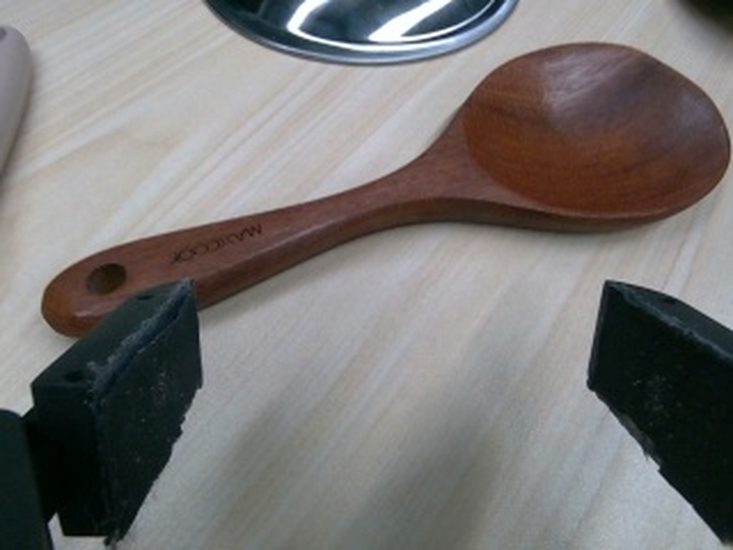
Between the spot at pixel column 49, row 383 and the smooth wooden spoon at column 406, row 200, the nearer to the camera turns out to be the spot at pixel column 49, row 383.
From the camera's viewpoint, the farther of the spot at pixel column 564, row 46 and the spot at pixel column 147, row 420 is the spot at pixel column 564, row 46.
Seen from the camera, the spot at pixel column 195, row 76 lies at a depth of 184 mm.
